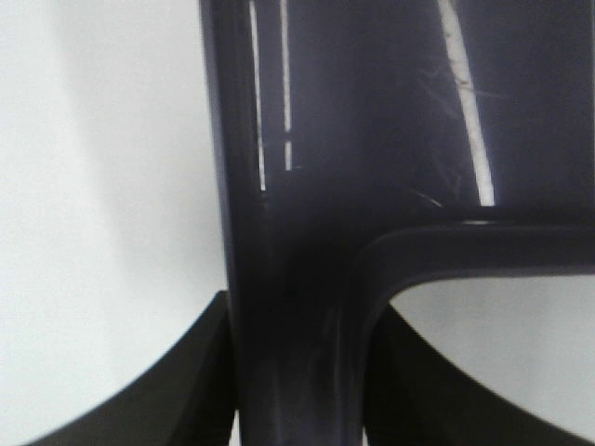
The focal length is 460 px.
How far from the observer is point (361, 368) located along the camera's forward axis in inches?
4.44

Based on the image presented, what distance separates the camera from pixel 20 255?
0.528ft

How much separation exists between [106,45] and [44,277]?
0.085 metres

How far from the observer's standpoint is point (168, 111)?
0.442 ft

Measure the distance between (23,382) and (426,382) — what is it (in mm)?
172

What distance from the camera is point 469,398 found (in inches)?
2.81

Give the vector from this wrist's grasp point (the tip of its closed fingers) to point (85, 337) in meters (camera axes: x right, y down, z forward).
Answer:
(-0.077, 0.018, 0.048)

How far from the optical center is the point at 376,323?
9.8 cm

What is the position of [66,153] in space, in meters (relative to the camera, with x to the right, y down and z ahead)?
(-0.072, -0.015, 0.145)

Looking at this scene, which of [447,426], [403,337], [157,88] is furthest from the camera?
[157,88]

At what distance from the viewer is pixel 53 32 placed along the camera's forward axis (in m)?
0.133

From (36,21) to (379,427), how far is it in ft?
0.459

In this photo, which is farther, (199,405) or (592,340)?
(592,340)

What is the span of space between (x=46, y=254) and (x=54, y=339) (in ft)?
0.117

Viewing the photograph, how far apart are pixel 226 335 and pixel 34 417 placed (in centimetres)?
14.2

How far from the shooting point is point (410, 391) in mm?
74

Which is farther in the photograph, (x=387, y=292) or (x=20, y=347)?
(x=20, y=347)

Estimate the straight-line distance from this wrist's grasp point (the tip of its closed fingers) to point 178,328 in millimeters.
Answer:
58

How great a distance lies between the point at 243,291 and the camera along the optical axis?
0.112 m

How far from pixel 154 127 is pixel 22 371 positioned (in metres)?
0.117

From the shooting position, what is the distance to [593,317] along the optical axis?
13.4 centimetres

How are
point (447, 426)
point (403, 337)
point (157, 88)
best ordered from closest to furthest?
point (447, 426), point (403, 337), point (157, 88)

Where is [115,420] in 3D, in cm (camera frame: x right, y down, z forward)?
(-2.5, 3.1, 6.5)

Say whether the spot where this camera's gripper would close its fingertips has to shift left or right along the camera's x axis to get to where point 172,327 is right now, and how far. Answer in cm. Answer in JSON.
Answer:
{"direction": "left", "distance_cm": 4.3}

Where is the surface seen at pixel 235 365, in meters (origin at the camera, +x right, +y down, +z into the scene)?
(-0.014, 0.039, 0.110)

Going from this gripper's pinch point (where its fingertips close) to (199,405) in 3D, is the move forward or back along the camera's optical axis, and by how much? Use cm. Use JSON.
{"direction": "back", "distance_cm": 4.7}

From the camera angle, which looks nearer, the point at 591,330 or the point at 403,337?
the point at 403,337
